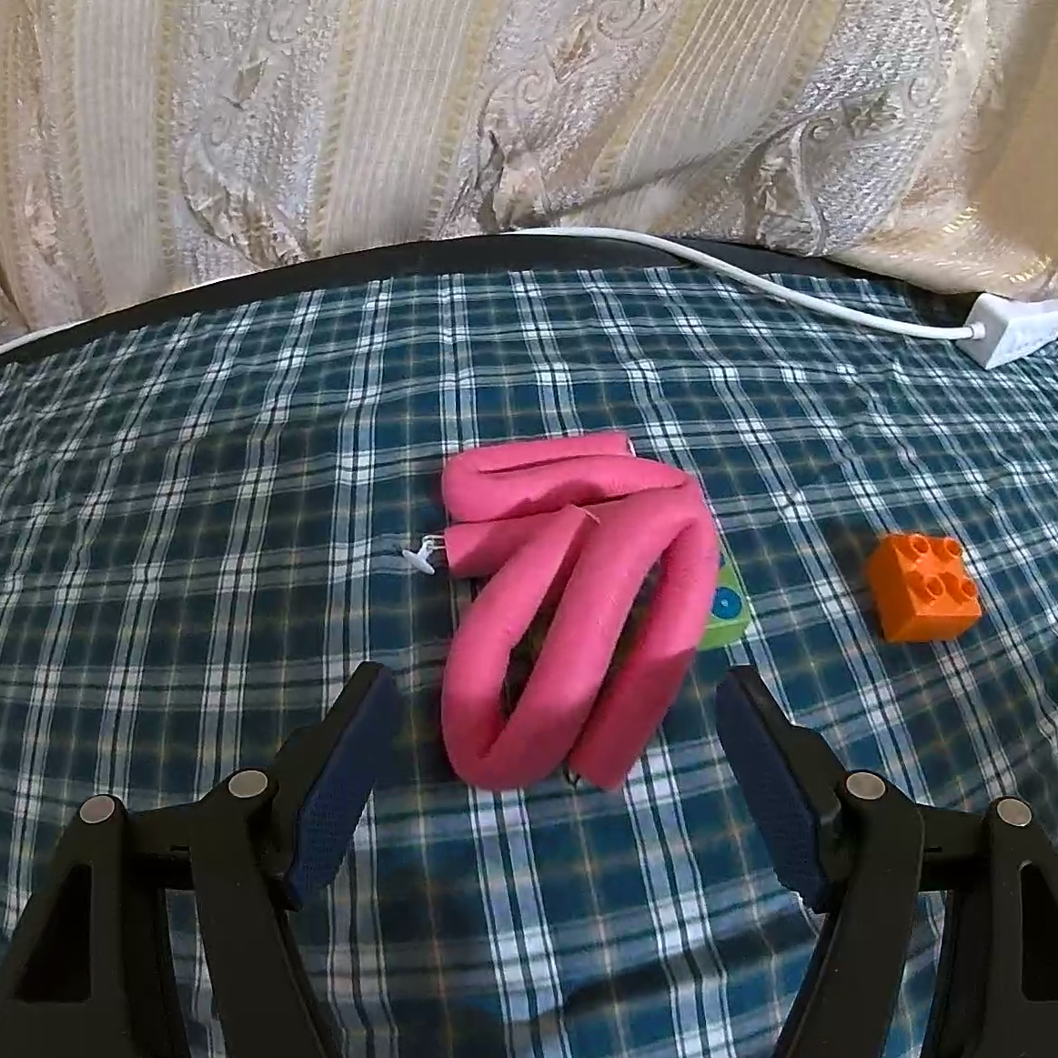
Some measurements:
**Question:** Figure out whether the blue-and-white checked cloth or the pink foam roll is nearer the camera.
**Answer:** The pink foam roll.

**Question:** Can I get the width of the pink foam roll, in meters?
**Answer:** 0.060 m.

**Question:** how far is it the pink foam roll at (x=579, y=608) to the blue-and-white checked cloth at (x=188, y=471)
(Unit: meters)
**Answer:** 0.163 m.

